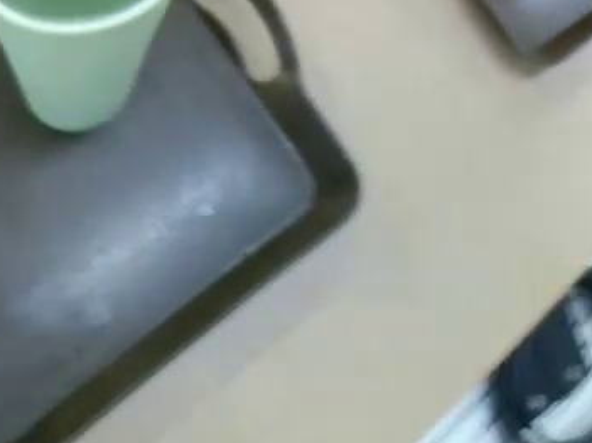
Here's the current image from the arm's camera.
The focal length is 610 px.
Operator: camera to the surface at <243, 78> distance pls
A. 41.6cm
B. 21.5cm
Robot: A
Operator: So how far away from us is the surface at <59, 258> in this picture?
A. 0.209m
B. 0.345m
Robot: B
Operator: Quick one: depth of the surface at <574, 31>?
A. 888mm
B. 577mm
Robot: B
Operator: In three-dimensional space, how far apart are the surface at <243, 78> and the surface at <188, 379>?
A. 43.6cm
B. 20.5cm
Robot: B
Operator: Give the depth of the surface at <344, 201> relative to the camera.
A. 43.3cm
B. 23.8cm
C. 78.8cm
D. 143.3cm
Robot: A
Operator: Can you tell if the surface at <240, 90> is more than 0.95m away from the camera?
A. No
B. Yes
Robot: A
